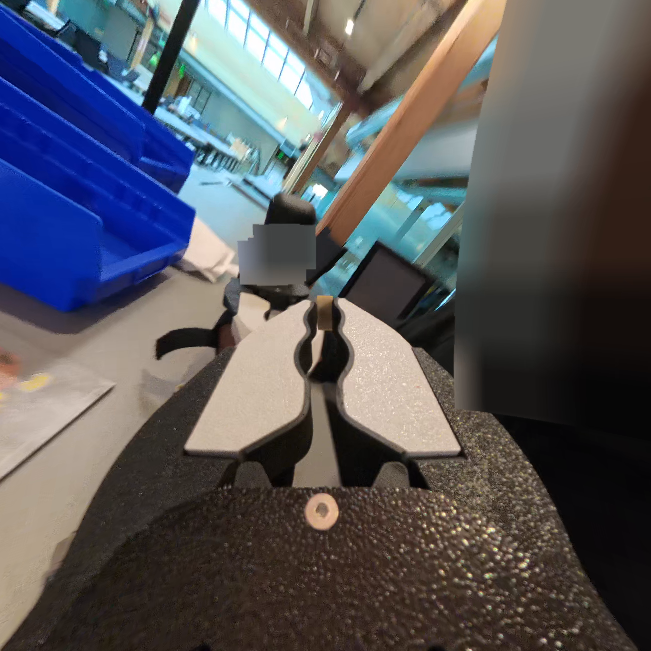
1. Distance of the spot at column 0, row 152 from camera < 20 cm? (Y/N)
N
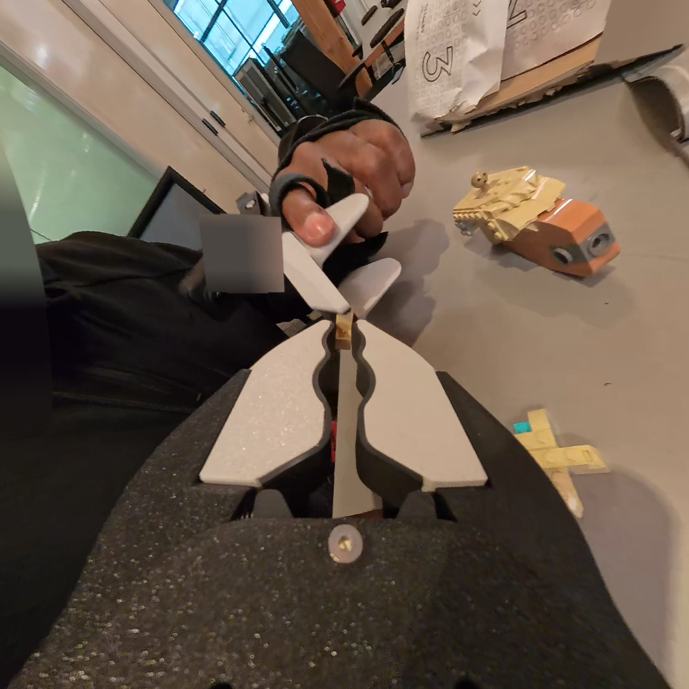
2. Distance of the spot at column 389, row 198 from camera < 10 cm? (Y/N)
N
